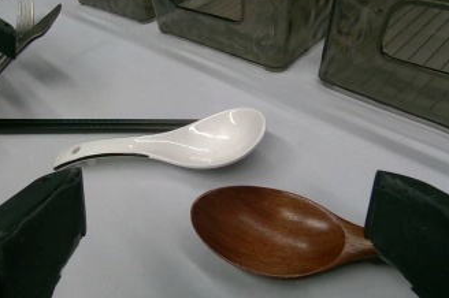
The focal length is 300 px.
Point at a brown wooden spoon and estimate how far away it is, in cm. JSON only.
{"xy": [274, 234], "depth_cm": 12.8}
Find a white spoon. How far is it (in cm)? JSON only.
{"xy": [207, 145], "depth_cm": 16.9}
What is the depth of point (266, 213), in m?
0.13
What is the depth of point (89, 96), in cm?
24.3
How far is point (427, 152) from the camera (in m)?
0.15
